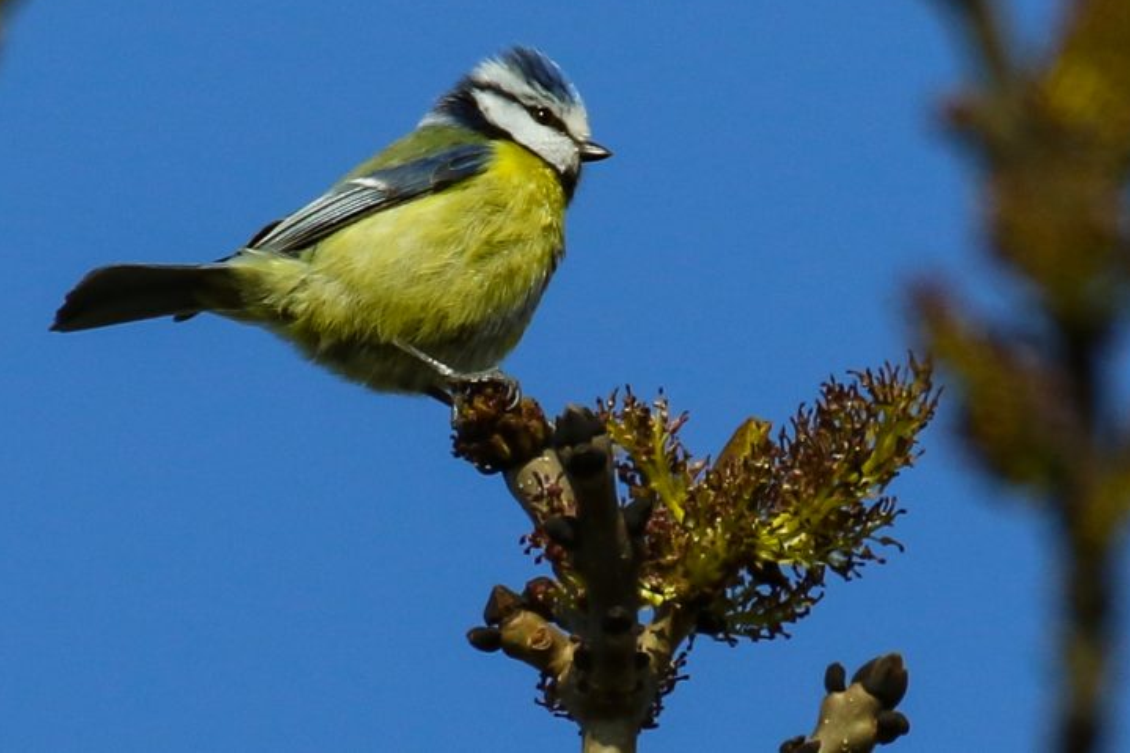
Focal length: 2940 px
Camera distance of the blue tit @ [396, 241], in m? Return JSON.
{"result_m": 0.547}
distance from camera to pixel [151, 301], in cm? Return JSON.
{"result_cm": 55.6}
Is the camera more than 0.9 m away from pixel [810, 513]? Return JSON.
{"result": false}
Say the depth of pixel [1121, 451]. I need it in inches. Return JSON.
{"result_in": 9.2}
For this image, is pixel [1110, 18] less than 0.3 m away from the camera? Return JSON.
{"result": true}
